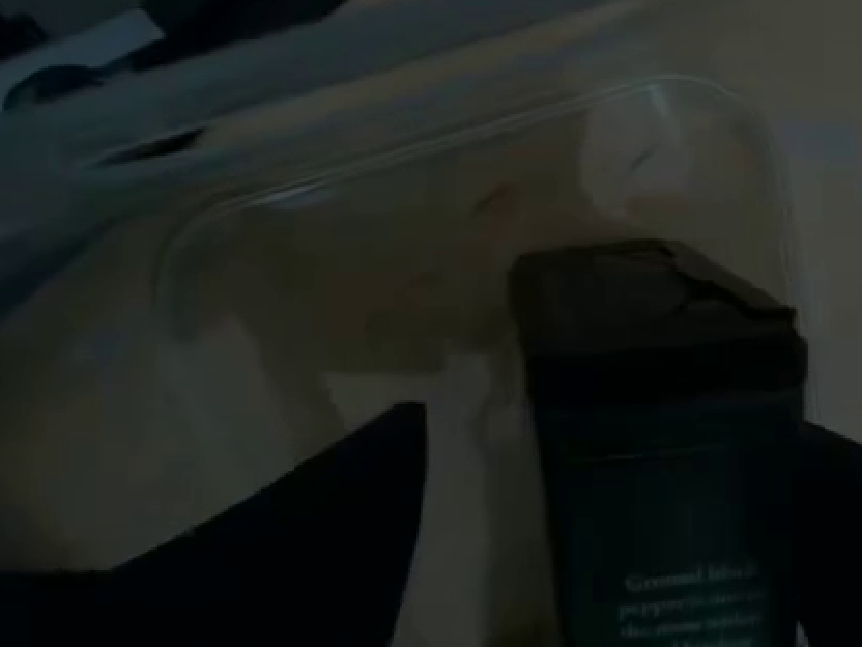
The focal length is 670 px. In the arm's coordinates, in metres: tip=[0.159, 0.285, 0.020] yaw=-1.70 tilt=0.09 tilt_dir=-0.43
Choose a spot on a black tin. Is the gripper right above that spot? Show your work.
Black tin: at (670, 438)
Going straight down, the gripper lands at: (597, 432)
Error right in the picture ≈ 0.006 m
Error up in the picture ≈ 0.012 m
Picture right, in the arm's axes = (cos(yaw), sin(yaw)) = (cos(-1.70), sin(-1.70)) = (-0.129, -0.992)
Picture up, in the arm's axes = (-sin(yaw), cos(yaw)) = (0.992, -0.129)
Move = error right * picture right + error up * picture up = 0.006 * (-0.129, -0.992) + 0.012 * (0.992, -0.129) = (0.011, -0.007) m
Goal = tip + move = (0.159, 0.285) + (0.011, -0.007) = (0.170, 0.278) m
Distance to move = sqrt(0.011^2 + (-0.007)^2) = 0.013 m
Lined up (within 0.02 m)? 0.013 < 0.02, so yes
